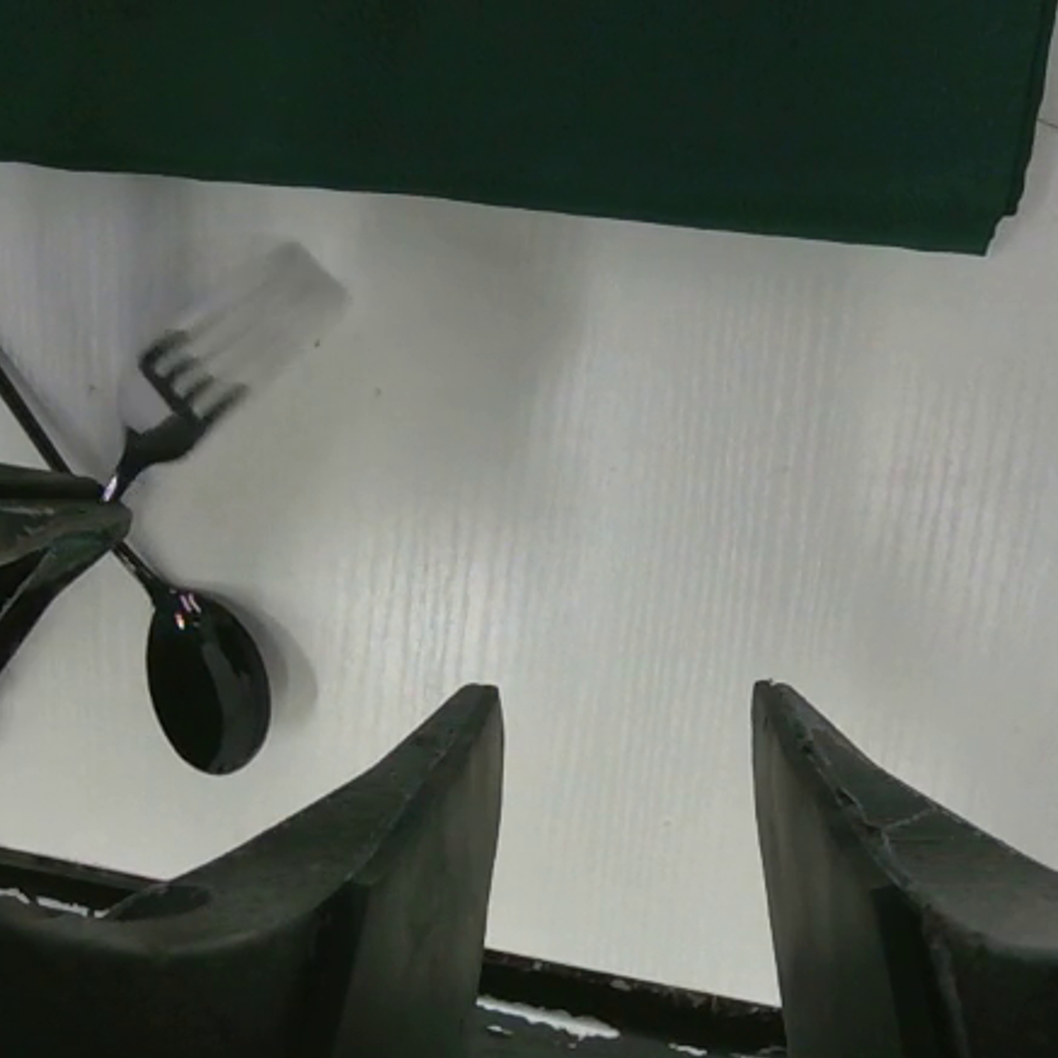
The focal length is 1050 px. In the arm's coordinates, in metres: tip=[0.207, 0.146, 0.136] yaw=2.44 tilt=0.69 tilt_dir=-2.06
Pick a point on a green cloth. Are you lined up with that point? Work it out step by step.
Green cloth: pixel (821, 119)
Going straight down, the gripper lands at: (712, 543)
Gap right in the image ≈ 0.024 m
Gap up in the image ≈ 0.100 m
Image right, in the arm's axes = (cos(yaw), sin(yaw)) = (cos(2.44), sin(2.44)) = (-0.764, 0.645)
Image up, in the arm's axes = (-sin(yaw), cos(yaw)) = (-0.645, -0.764)
Move = gap right × image right + gap up × image up = 0.024 × (-0.764, 0.645) + 0.100 × (-0.645, -0.764) = (-0.083, -0.061) m
Target = tip + move = (0.207, 0.146) + (-0.083, -0.061) = (0.124, 0.085) m
Distance to move = √((-0.083)² + (-0.061)²) = 0.103 m
Lined up (within 0.02 m)? 0.103 ≥ 0.02, so no
